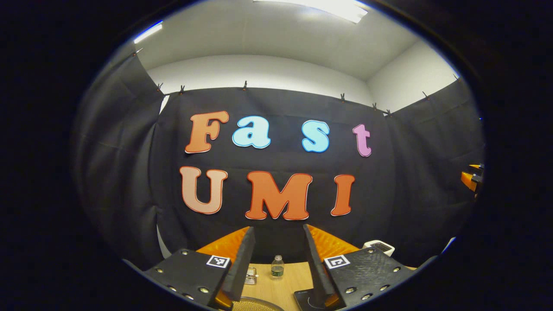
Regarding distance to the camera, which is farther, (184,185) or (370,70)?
(370,70)

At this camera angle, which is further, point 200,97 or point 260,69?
point 260,69

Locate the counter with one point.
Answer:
[281,283]

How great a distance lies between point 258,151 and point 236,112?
320mm

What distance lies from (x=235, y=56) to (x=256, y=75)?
0.586 metres

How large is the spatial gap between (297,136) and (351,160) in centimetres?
37.7

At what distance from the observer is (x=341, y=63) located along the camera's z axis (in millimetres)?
1651

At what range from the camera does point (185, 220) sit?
2.088 ft

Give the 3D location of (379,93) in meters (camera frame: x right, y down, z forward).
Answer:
(1.874, -1.302, 1.680)

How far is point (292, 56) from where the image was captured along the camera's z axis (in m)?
1.596

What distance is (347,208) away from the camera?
0.712m

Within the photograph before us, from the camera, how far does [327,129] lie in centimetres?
73.5

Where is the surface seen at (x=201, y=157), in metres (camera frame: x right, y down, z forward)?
(-0.415, -0.004, 0.706)

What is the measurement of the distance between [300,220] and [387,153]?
2.772 feet

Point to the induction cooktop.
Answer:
(307, 299)

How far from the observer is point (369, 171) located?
764 mm

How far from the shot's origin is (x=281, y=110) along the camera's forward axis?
0.753 metres

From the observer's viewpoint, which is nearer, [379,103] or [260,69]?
[260,69]

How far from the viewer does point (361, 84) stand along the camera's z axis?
187.5cm
